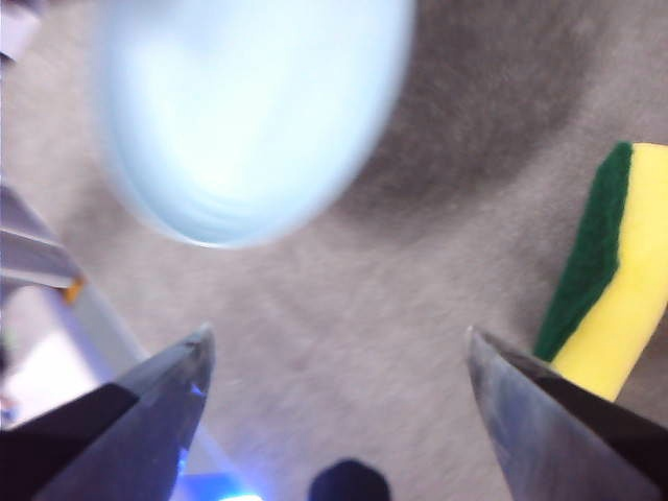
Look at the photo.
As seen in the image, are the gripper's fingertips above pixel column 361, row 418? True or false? true
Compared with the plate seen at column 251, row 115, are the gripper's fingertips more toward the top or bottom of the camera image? bottom
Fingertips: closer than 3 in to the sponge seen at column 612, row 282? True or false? false
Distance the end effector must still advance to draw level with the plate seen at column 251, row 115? about 0.132 m
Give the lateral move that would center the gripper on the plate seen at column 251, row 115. left 0.046 m
